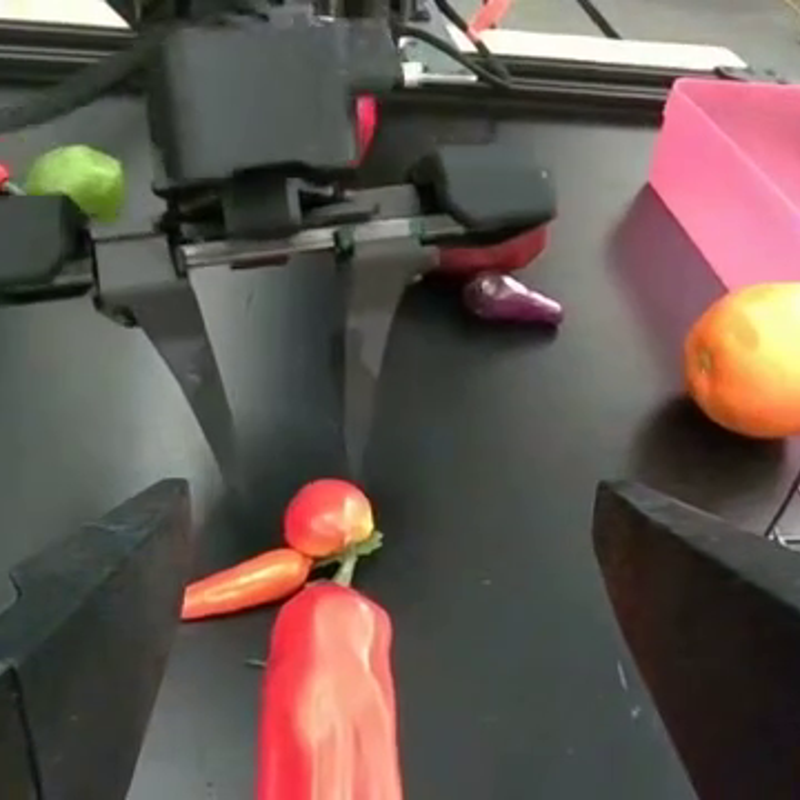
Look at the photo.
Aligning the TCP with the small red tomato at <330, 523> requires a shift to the left.
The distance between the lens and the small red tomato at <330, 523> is 256 mm.
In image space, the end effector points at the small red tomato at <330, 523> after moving down.
